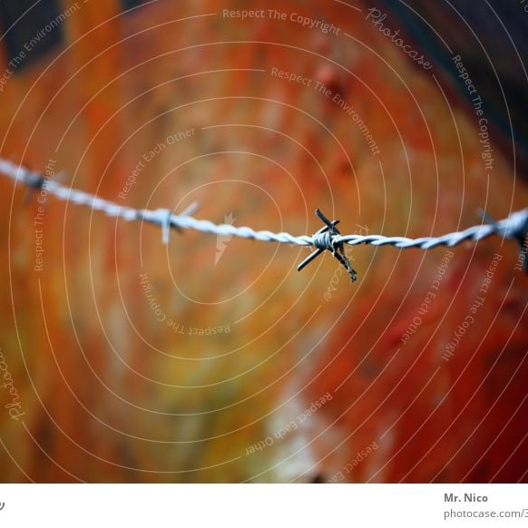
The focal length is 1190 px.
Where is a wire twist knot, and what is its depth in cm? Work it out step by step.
Pixel: (328, 245)
Edge pixels: (315, 210), (351, 281)
Span in pixels = √((351 - 315)² + (281 - 210)²) = 80 px
Actual span ≈ 3.2 cm
Depth = focal length · actual span / span in pixels = 1190 · 3.2 / 80 = 47.6 cm
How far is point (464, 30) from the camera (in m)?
0.566
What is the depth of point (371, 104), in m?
0.586
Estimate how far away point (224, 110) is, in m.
0.598
